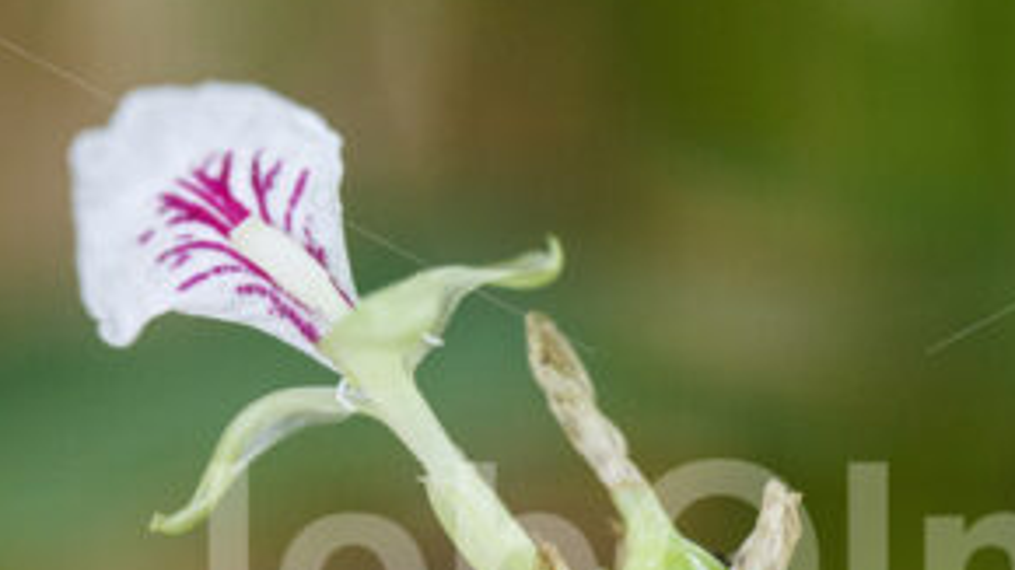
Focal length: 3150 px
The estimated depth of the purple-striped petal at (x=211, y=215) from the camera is 18.8 centimetres.
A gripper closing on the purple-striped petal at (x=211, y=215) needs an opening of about 1.4 centimetres.
